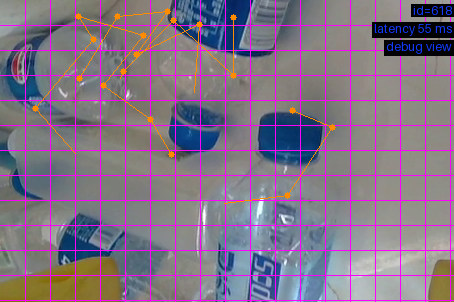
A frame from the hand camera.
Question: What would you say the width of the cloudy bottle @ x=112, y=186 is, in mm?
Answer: 64

